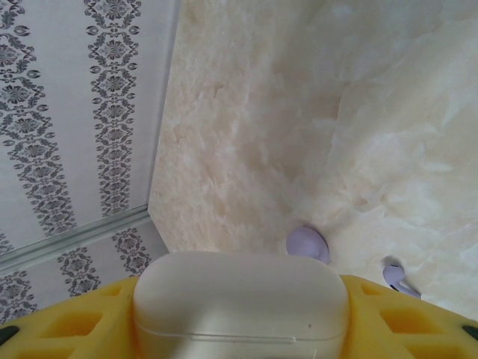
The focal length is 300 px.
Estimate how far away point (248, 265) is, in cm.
7.9
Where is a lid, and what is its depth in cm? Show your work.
Position in the image: (191, 293)
Endpoints: (134, 291), (347, 299)
Size in the image = √((347 − 134)² + (299 − 291)²) = 213 px
True size ≈ 5.4 cm
Depth = focal length × true size ÷ size in the image = 300 × 5.4 ÷ 213 = 7.6 cm
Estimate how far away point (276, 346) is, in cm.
7.1
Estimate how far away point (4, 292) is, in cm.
65.2
